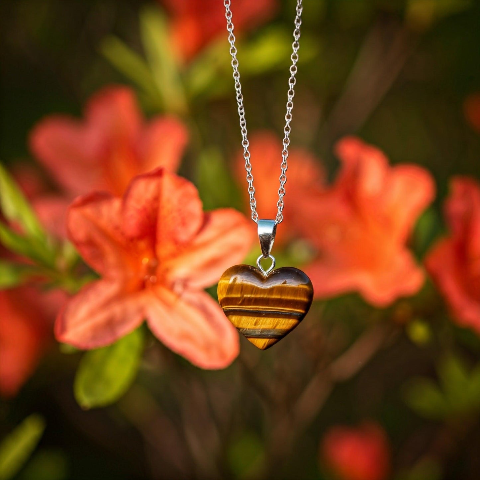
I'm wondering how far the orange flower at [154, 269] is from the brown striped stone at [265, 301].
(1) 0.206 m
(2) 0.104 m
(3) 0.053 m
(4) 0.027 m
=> 4
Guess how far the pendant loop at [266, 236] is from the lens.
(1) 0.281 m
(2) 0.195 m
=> 2
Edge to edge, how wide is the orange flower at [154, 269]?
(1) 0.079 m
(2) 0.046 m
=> 2
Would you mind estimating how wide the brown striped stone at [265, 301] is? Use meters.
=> 0.020 m
